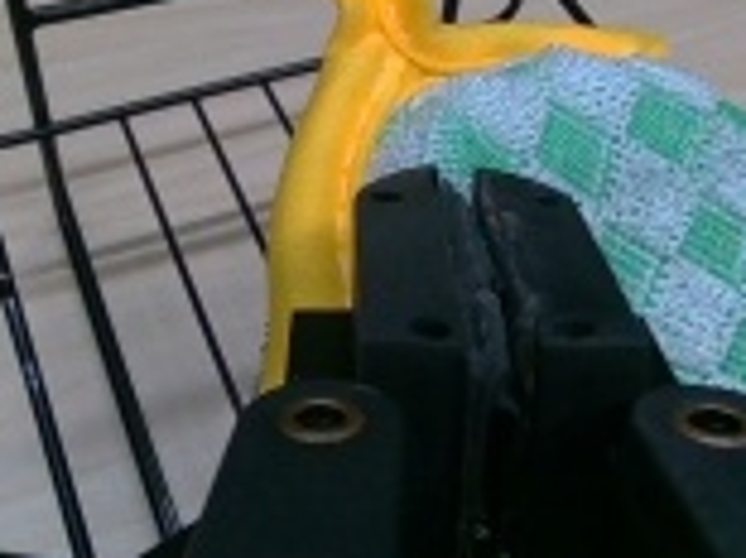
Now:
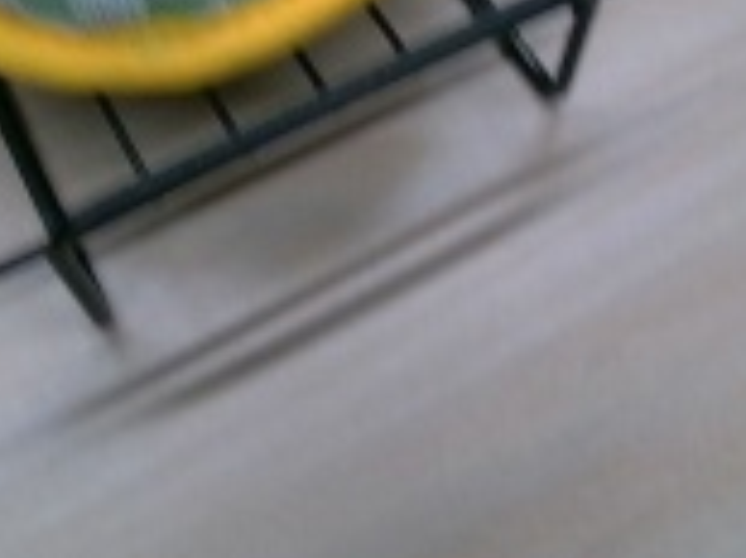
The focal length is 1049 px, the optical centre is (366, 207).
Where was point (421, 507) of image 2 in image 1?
out of view
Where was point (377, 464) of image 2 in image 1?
out of view
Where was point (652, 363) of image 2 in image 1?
out of view
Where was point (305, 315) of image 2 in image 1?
out of view
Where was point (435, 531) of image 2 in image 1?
out of view
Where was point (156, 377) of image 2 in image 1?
out of view
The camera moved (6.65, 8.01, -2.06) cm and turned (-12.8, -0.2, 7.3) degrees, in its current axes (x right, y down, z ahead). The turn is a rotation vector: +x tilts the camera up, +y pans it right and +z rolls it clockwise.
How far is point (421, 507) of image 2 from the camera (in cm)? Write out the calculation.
In image 1: out of view, so can't triangulate
Estimated depth ≈ 19.2 cm
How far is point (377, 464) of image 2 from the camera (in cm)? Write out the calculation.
In image 1: out of view, so can't triangulate
Estimated depth ≈ 19.5 cm
